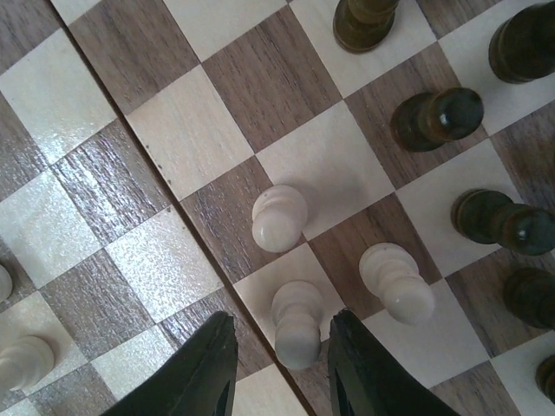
> Estimate the straight-line distance from the gripper tips to the cream pawn near x=297, y=333. Report lengths in m.
The fingertips are 0.014 metres from the cream pawn near x=297, y=333.
